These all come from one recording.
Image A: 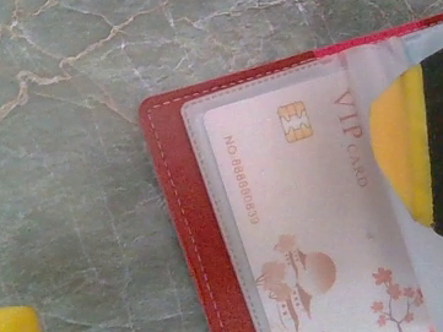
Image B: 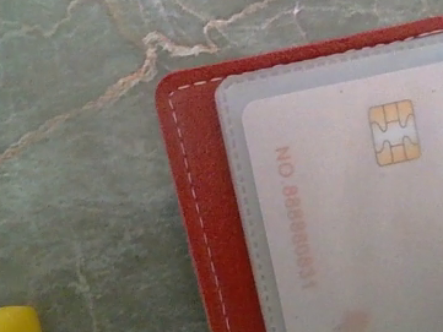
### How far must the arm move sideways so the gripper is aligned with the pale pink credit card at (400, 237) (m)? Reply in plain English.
Laterally, the pale pink credit card at (400, 237) lies away from the gripper tips by 0.025 metres to the right.

